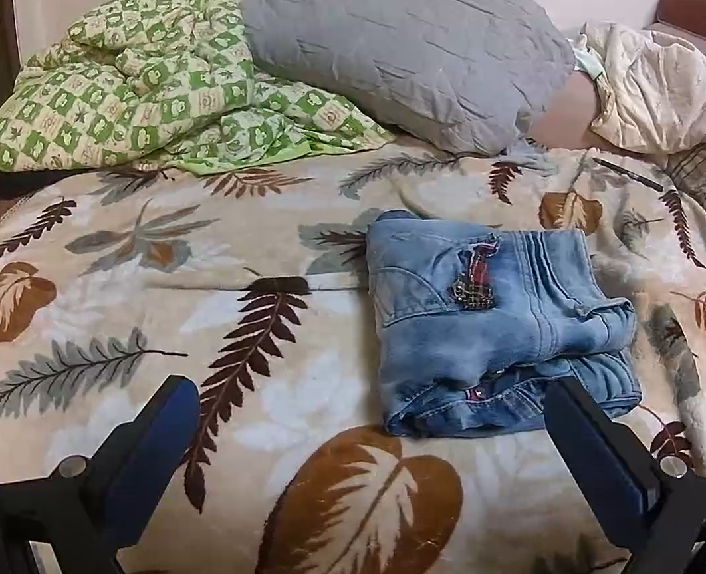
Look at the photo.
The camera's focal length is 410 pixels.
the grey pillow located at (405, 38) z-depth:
21.7 inches.
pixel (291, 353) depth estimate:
12.5 inches.
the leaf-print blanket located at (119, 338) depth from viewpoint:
12.0 inches.
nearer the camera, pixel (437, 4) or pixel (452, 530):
Pixel (452, 530).
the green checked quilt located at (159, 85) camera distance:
20.1 inches.
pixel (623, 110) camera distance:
25.5 inches.
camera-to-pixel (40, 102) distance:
17.5 inches.
